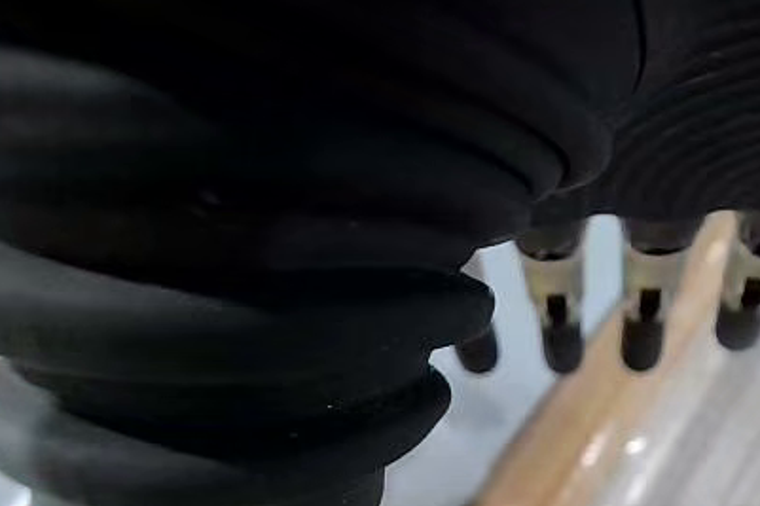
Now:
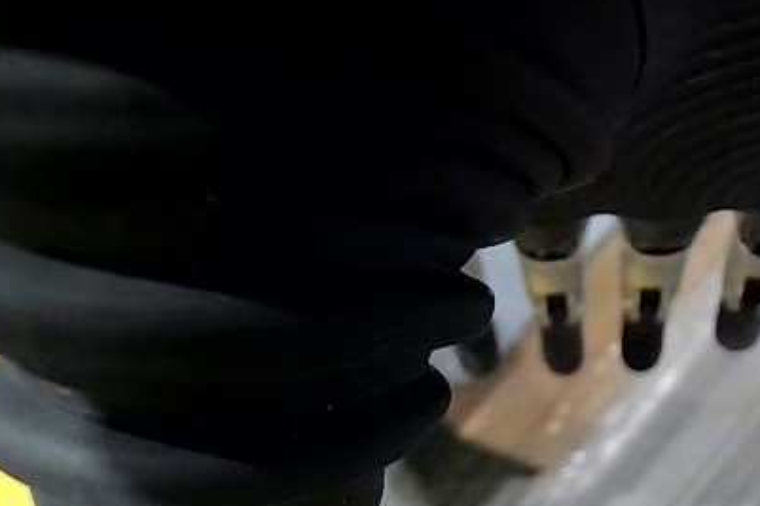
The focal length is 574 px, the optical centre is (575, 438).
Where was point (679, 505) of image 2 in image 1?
out of view
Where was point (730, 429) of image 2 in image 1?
out of view
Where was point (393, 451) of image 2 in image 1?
on the gripper
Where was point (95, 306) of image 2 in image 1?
on the gripper
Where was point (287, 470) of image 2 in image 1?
on the gripper
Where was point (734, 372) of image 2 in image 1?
[700, 474]
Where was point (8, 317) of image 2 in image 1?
on the gripper
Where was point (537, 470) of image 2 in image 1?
out of view
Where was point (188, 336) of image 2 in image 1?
on the gripper
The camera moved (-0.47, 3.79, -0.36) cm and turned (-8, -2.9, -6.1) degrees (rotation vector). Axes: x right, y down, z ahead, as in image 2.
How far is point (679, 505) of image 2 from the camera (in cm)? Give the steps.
Same point in image 1: out of view, so can't triangulate
Depth ≈ 58.7 cm
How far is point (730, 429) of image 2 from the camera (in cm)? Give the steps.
Same point in image 1: out of view, so can't triangulate
Depth ≈ 58.3 cm
